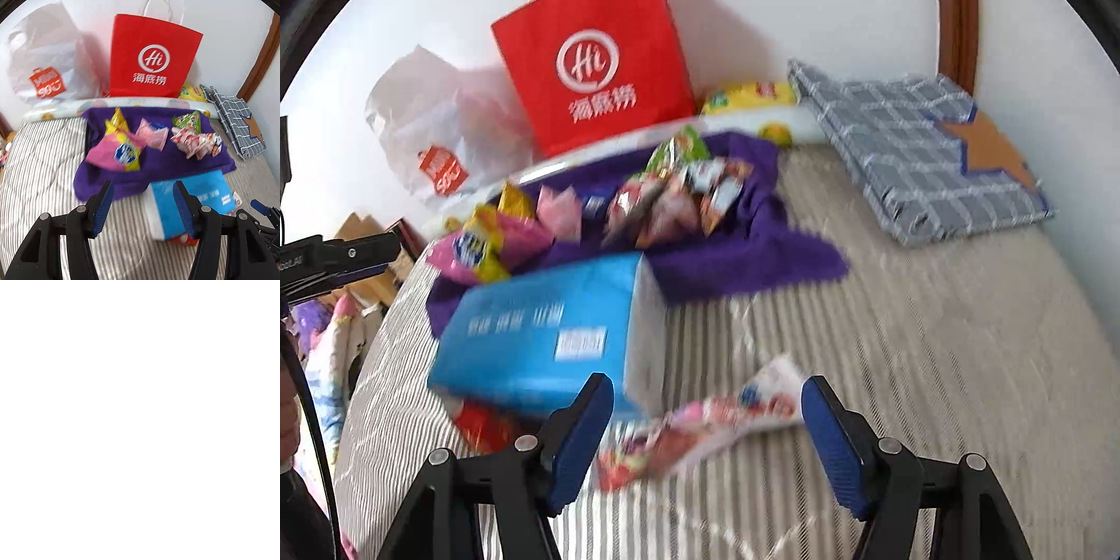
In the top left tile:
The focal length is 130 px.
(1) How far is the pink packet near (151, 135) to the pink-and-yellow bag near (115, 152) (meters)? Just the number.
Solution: 0.106
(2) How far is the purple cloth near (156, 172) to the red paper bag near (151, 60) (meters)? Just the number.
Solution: 0.284
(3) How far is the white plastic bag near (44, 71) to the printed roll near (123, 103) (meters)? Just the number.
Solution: 0.226
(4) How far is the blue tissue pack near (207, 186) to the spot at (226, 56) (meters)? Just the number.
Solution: 0.549
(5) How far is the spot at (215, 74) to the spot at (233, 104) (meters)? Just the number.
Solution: 0.157
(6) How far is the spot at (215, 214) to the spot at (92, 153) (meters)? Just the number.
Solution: 0.172
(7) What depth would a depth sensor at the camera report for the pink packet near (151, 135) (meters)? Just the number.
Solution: 0.280
